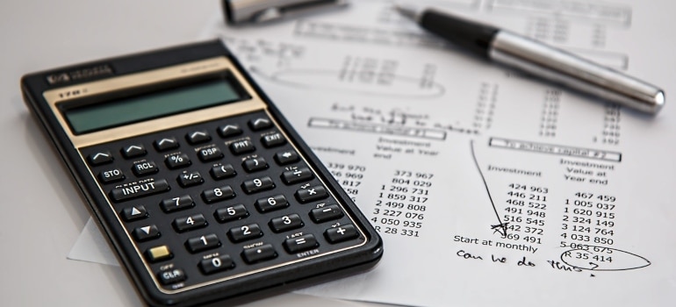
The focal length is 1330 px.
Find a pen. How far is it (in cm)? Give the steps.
Pixel: (540, 60)
Edges: (398, 8), (664, 103)
Size in the image = √((664 − 398)² + (103 − 8)²) = 282 px
Real size ≈ 12.0 cm
Depth = focal length × real size ÷ size in the image = 1330 × 12.0 ÷ 282 = 56.6 cm
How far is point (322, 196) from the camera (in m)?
0.47
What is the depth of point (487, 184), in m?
0.50
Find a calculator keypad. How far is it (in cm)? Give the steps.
Pixel: (220, 201)
Edges: (91, 172), (363, 235)
Size in the image = √((363 − 91)² + (235 − 172)²) = 279 px
Real size ≈ 9.8 cm
Depth = focal length × real size ÷ size in the image = 1330 × 9.8 ÷ 279 = 46.7 cm
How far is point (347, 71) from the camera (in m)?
0.58
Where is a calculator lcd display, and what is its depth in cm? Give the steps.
Pixel: (150, 105)
Edges: (69, 121), (236, 89)
Size in the image = √((236 − 69)² + (121 − 89)²) = 170 px
Real size ≈ 6.6 cm
Depth = focal length × real size ÷ size in the image = 1330 × 6.6 ÷ 170 = 51.6 cm
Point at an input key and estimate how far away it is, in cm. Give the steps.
Pixel: (139, 189)
Edges: (110, 196), (168, 184)
Size in the image = √((168 − 110)² + (196 − 184)²) = 59 px
Real size ≈ 2.1 cm
Depth = focal length × real size ÷ size in the image = 1330 × 2.1 ÷ 59 = 47.3 cm
